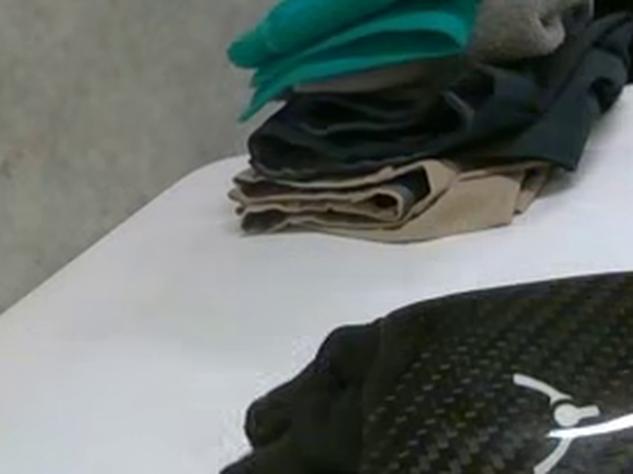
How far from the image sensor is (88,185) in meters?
0.870

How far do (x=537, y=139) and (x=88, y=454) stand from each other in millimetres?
330

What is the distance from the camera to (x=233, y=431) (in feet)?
1.541

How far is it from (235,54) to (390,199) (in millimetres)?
173

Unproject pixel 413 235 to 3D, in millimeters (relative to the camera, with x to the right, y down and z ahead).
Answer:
(63, -2, 601)

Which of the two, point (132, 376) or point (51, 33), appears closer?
point (132, 376)

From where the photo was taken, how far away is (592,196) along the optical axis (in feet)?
1.879

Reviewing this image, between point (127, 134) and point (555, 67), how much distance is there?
0.467m

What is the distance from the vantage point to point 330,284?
0.590 meters

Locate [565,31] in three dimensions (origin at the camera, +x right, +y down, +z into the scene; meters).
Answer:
(0.170, -0.142, 0.622)

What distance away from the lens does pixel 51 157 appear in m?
0.834

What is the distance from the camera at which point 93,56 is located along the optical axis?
0.883 metres

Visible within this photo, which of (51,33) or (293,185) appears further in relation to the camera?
(51,33)

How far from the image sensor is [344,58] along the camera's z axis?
2.025ft

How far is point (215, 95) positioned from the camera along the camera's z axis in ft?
3.381

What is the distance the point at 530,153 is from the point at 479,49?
7.9cm

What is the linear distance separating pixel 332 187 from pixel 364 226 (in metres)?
0.036

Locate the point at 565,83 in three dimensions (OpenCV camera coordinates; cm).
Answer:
(16.6, -10.3, 60.9)

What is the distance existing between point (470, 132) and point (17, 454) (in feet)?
1.109

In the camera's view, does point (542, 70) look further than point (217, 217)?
No

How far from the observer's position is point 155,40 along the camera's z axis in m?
0.956
